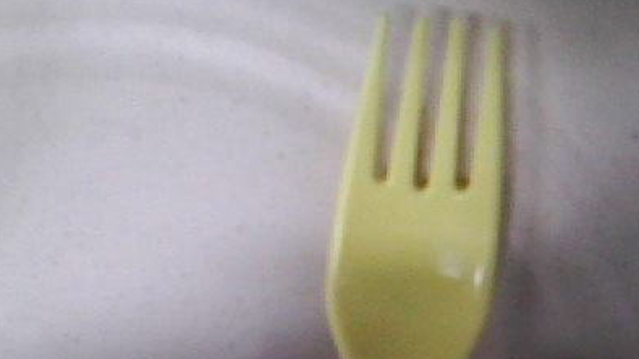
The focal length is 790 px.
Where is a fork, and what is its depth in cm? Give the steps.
Location: (413, 256)
Edge pixels: (334, 334), (471, 351)
Size in the image = sqrt((471 - 334)**2 + (351 - 334)**2) = 138 px
True size ~ 2.1 cm
Distance from the camera = focal length * true size / size in the image = 790 * 2.1 / 138 = 12.0 cm
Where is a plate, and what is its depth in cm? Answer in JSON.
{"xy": [143, 59], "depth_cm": 12.2}
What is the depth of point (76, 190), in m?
0.13
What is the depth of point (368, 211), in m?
0.12
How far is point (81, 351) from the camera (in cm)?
13.0
